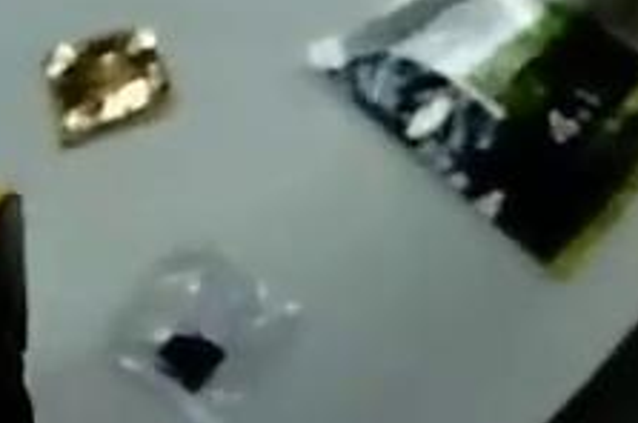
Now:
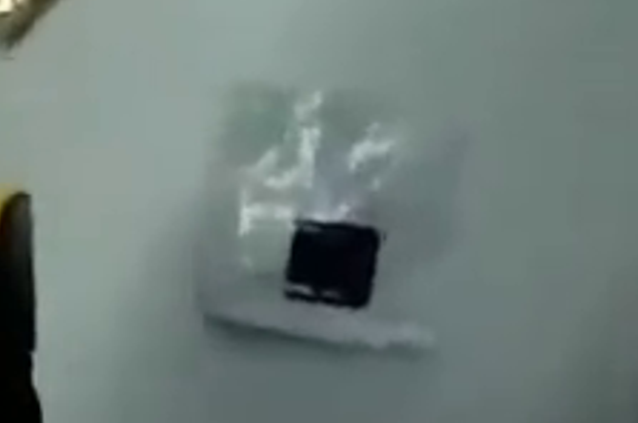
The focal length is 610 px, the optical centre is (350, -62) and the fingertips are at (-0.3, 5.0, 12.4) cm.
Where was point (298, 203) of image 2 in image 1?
[187, 318]
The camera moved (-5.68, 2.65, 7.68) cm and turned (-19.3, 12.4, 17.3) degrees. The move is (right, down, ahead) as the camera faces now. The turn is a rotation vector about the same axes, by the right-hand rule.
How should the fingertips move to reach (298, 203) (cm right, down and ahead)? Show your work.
Same point in image 1: (187, 318)
Lens distortion: large, but it has little effect on this depth
With the camera's turn undone = (187, 318) rotated by (19.3, -12.4, -17.3) degrees = (157, 136)
Parallax in x = 157 - 298 = -141 px
Pixels from centre = 157 - 350 = -193 px
Depth = (focal length * move right - pixels from centre * move ahead) / parallax = (610 * (-5.68) - (-193) * 7.68) / (-141) = (-3464.8 - (-1482.24)) / (-141) = -1982.56 / (-141) = 14.1 cm
Right of the camera ≈ -1.3 cm
Down from the camera ≈ 6.5 cm
From the fingertips = (right, down, depth) - fingertips = (-1.3, 6.5, 14.1) - (-0.3, 5.0, 12.4) = (-1.0, 1.5, 1.7) cm
Would the fingertips close on that exact spot? no
